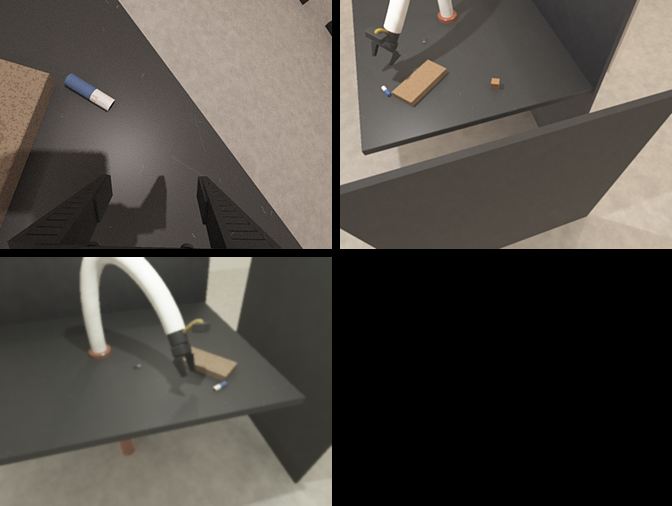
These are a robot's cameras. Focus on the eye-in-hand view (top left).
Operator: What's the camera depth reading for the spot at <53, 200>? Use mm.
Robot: Its depth is about 154 mm.
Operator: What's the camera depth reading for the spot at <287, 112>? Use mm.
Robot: Its depth is about 1438 mm.
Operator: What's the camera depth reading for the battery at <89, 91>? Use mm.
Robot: Its depth is about 171 mm.
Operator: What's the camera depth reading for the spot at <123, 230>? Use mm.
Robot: Its depth is about 168 mm.
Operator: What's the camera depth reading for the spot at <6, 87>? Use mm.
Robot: Its depth is about 139 mm.
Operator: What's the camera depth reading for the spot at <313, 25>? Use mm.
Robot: Its depth is about 1887 mm.
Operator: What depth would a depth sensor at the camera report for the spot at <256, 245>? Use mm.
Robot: It's 66 mm away.
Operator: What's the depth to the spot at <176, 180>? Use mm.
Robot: About 198 mm.
